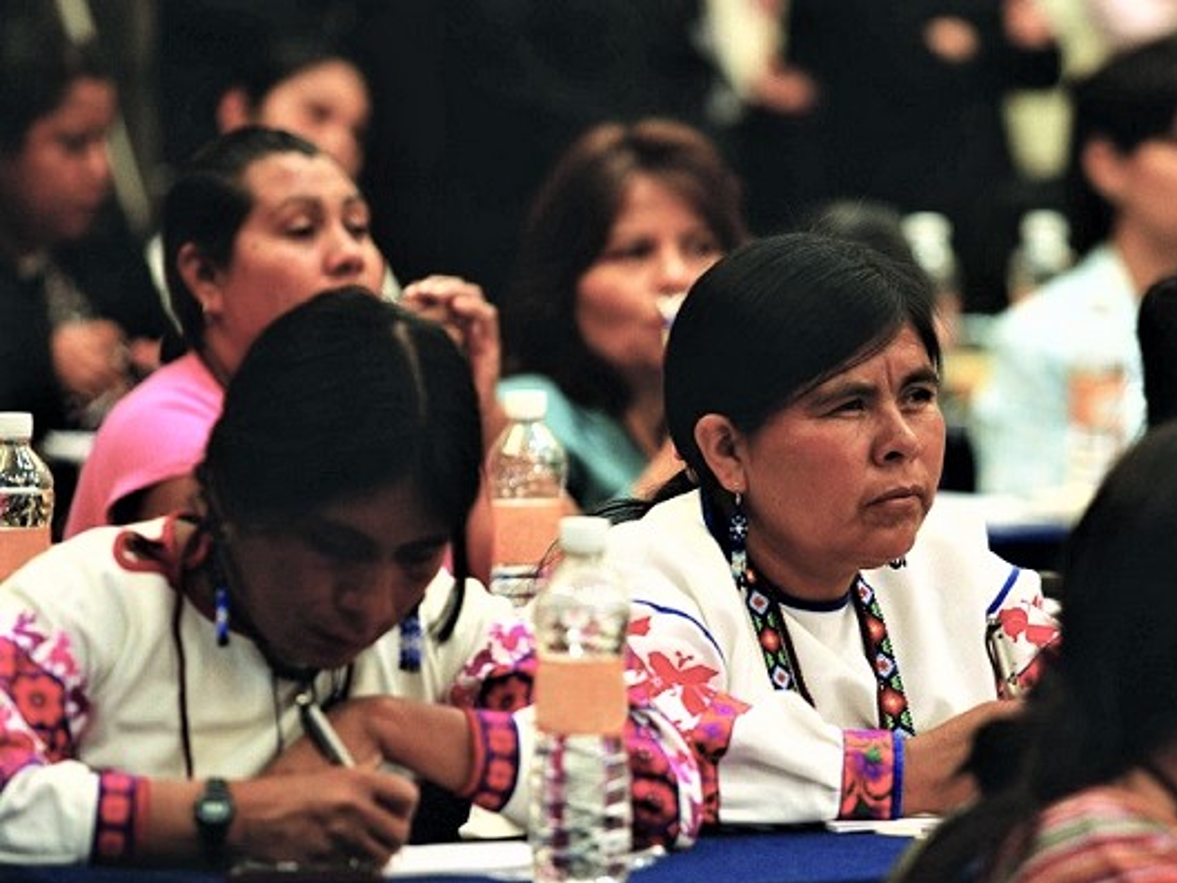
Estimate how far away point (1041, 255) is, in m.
17.469
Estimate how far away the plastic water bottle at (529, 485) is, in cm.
754.7
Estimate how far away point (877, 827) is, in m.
5.543
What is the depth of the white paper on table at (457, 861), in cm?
498.4
